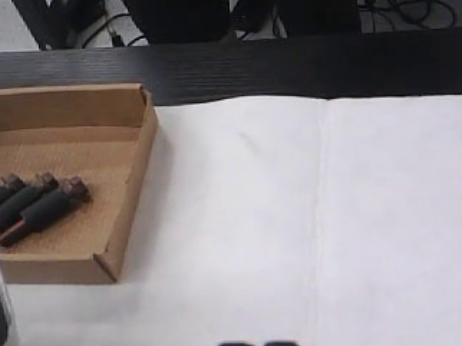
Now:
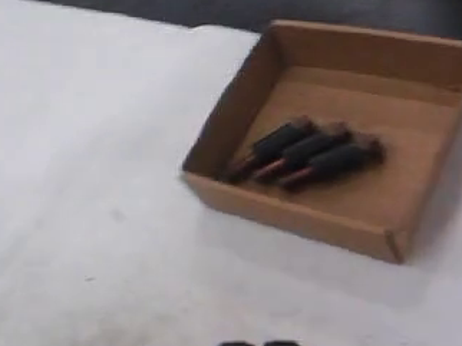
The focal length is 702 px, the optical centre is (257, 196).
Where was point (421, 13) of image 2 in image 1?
[107, 66]
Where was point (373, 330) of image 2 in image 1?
[102, 344]
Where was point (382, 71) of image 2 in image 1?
[75, 122]
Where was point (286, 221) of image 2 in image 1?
[7, 271]
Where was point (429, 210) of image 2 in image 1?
[135, 231]
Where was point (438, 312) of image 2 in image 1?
[154, 313]
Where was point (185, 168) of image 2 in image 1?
out of view
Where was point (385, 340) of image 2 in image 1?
out of view
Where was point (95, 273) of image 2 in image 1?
out of view
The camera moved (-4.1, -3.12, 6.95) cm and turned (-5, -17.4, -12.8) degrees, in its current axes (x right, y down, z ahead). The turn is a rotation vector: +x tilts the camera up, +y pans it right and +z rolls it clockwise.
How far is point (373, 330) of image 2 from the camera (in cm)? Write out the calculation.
Same point in image 1: (102, 344)
Lens distortion: small
With the camera's turn undone = (102, 344) rotated by (5, 17.4, 12.8) degrees = (296, 265)
Parallax in x = 296 - 373 = -77 px
Pixels from centre = 296 - 257 = 39 px
Depth = (focal length × move right - pixels from centre × move ahead) / parallax = (702 × (-4.1) - 39 × 6.95) / (-77) = (-2878.2 - 271.05) / (-77) = -3149.25 / (-77) = 40.9 cm
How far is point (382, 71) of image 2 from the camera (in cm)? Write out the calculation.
Same point in image 1: (75, 122)
Lens distortion: small
With the camera's turn undone = (75, 122) rotated by (5, 17.4, 12.8) degrees = (317, 48)
Parallax in x = 317 - 382 = -65 px
Pixels from centre = 317 - 257 = 60 px
Depth = (focal length × move right - pixels from centre × move ahead) / parallax = (702 × (-4.1) - 60 × 6.95) / (-65) = (-2878.2 - 417) / (-65) = -3295.2 / (-65) = 50.7 cm
